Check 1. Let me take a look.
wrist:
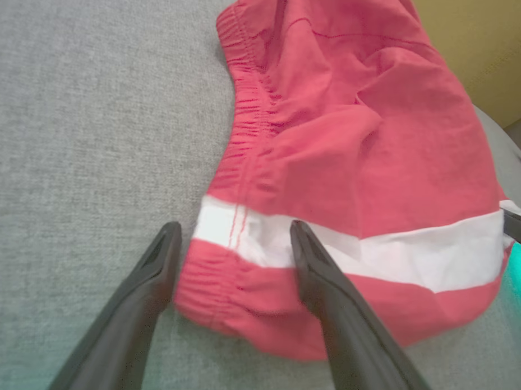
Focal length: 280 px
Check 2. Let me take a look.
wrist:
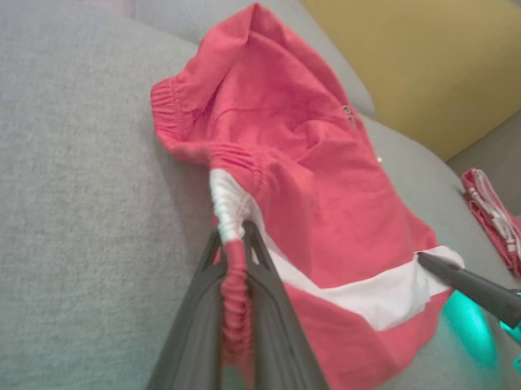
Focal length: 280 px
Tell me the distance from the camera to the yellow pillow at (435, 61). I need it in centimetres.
70.6
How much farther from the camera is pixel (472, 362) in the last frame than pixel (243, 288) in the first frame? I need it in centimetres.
14.0
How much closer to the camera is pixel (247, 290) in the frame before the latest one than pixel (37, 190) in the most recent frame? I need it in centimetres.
2.3
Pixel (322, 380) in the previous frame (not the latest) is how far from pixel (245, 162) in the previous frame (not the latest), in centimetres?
9.5
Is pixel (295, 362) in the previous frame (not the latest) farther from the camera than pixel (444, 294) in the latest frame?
no
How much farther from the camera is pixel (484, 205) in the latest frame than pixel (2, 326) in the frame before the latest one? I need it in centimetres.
39.3
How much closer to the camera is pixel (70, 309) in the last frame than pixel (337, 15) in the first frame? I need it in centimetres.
8.0
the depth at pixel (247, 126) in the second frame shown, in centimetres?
18.1
